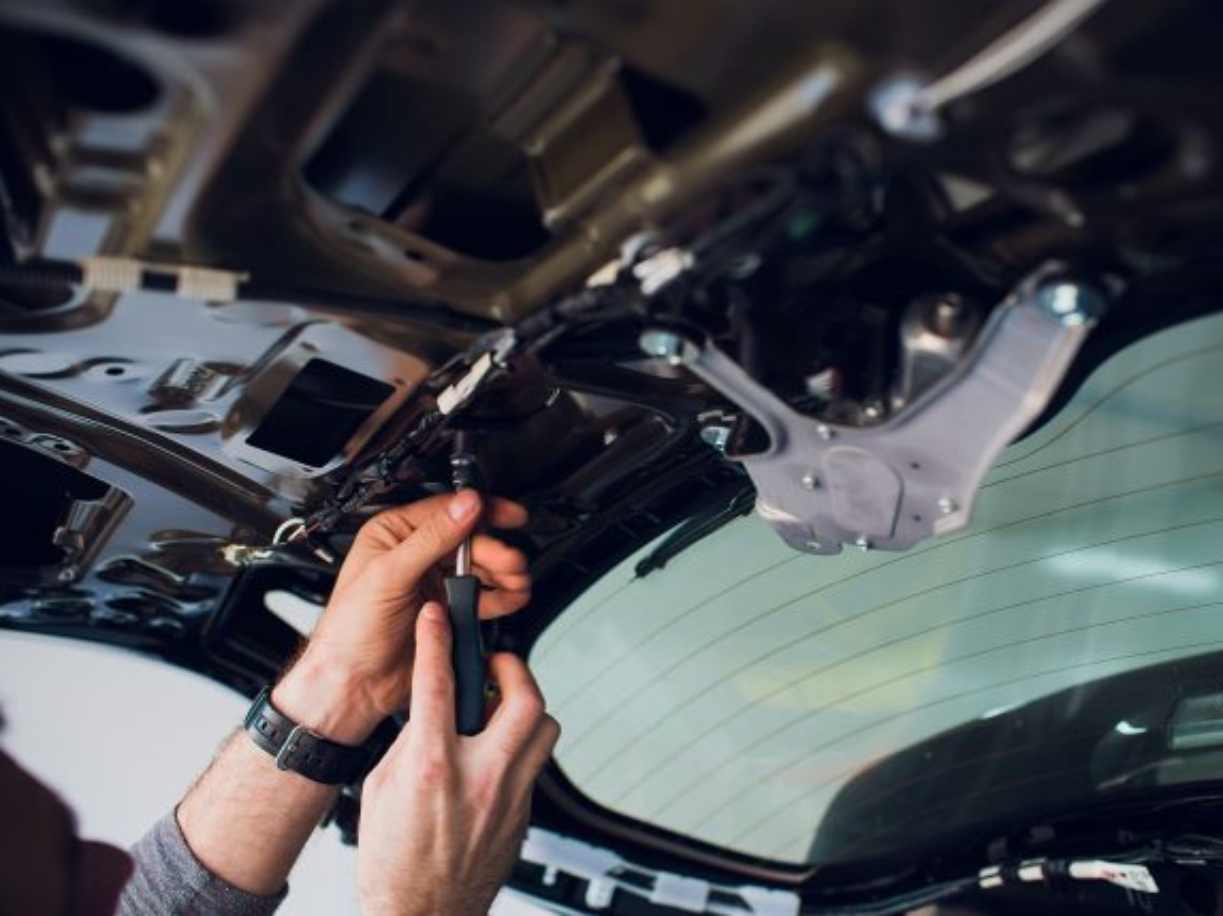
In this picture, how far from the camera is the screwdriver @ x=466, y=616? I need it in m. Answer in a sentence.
Relative to the camera, the screwdriver @ x=466, y=616 sits at a depth of 0.860 m.
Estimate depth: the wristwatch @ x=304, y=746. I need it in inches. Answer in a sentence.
Measured from the camera, the wristwatch @ x=304, y=746 is 38.5 in away.
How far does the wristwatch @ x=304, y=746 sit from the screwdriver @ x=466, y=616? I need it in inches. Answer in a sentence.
The actual distance between the screwdriver @ x=466, y=616 and the wristwatch @ x=304, y=746 is close to 7.2 in.
